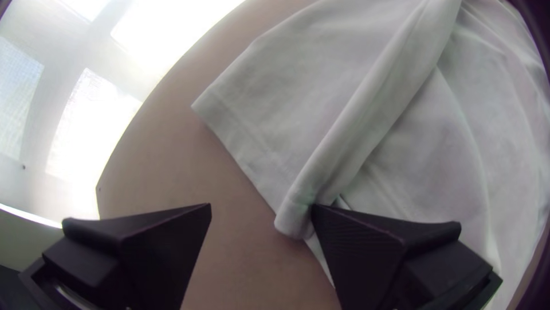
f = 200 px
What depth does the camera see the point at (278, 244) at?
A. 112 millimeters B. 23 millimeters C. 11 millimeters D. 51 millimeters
A. 112 millimeters
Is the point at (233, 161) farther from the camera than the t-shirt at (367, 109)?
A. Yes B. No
A. Yes
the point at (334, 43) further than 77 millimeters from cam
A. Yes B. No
A. Yes
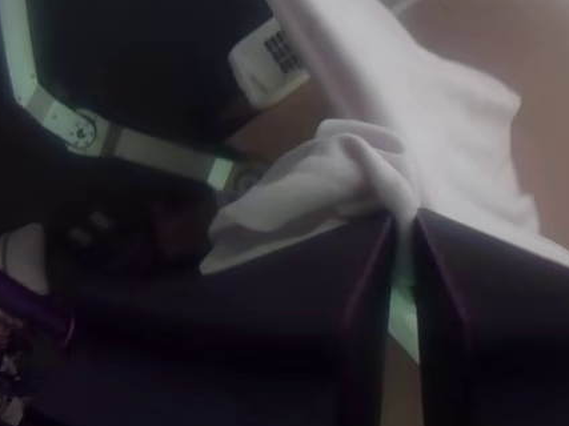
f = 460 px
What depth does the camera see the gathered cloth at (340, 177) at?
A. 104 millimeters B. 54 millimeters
A. 104 millimeters
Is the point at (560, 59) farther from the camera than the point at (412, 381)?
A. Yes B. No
A. Yes
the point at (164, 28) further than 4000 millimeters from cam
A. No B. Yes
A. No
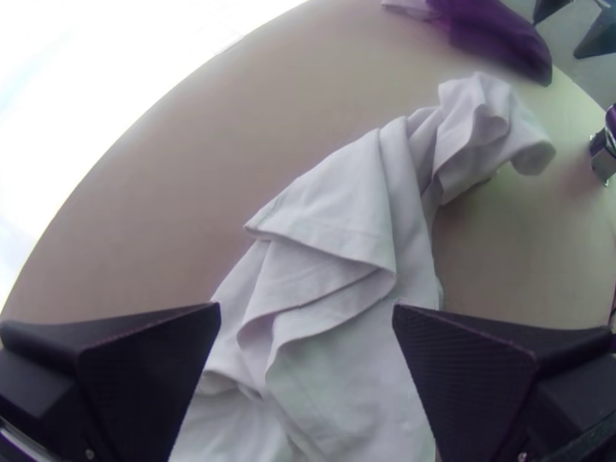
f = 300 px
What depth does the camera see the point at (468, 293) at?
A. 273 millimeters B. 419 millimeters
A. 273 millimeters
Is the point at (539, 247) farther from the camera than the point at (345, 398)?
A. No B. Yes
B. Yes
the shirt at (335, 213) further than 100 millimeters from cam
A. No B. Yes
B. Yes
